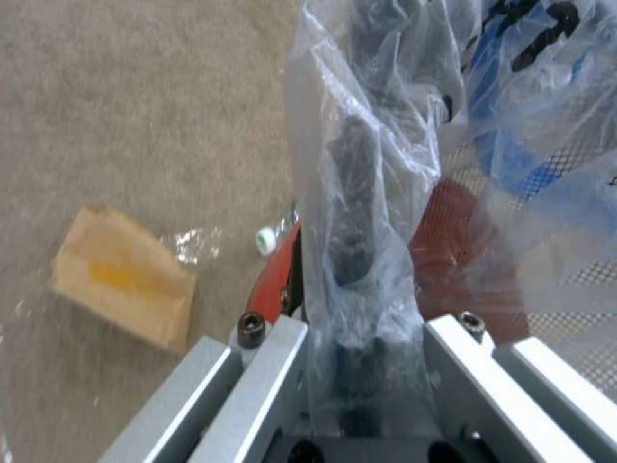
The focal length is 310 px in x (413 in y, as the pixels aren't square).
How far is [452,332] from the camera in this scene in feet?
0.273

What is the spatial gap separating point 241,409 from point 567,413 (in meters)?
0.067

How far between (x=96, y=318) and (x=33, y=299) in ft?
0.223

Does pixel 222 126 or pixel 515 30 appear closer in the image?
pixel 515 30

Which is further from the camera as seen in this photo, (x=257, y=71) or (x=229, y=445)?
(x=257, y=71)

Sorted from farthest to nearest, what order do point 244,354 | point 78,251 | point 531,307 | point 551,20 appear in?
point 78,251
point 531,307
point 551,20
point 244,354

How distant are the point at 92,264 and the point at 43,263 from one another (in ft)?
0.315

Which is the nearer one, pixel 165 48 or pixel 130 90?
pixel 130 90

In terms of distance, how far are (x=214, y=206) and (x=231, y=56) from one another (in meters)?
0.319

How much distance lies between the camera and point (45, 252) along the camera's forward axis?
1.293 feet

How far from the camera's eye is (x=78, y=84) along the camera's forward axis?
503 millimetres

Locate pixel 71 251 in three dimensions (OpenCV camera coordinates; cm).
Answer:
(-26.0, 1.7, 34.3)

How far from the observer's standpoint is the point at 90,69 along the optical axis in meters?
0.524

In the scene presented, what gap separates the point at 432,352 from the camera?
85 mm

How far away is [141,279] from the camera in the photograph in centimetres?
36.6

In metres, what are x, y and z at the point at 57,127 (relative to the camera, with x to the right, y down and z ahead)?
(-0.371, -0.115, 0.461)

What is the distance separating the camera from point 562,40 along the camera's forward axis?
12.8 centimetres

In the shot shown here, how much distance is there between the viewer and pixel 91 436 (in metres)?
0.349

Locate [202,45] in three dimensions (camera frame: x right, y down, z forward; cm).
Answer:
(-23.0, -30.3, 68.3)

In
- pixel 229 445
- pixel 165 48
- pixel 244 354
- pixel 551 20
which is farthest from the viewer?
pixel 165 48

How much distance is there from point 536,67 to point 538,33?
0.011 m

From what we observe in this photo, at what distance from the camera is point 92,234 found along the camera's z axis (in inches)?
13.77

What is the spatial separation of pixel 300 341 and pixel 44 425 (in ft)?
1.317
